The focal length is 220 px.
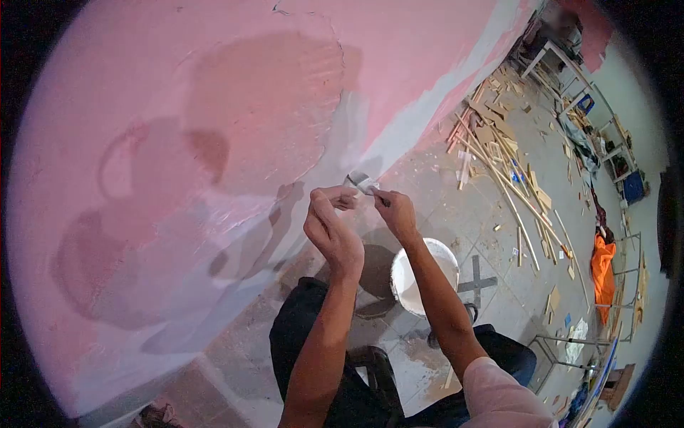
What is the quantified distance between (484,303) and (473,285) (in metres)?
0.135

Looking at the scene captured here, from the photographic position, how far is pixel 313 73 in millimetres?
194

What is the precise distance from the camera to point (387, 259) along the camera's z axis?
96.8cm

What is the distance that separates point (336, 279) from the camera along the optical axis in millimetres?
305

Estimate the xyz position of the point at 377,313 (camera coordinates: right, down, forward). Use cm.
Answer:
(16.1, 41.0, 91.7)

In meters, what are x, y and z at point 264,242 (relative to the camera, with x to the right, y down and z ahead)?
(-0.179, 0.046, 0.478)

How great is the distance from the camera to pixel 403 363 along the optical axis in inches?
33.44

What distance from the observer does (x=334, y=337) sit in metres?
0.296

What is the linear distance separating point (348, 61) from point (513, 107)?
2143mm

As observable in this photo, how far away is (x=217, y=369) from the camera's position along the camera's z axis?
74.8 cm

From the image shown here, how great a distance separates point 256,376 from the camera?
0.818m

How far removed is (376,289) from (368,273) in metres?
0.082

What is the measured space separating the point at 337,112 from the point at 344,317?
0.305m

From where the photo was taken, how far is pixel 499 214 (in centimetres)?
108.7

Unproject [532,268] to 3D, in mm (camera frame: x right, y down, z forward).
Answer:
(1229, 299, 983)

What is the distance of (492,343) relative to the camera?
1.750 feet
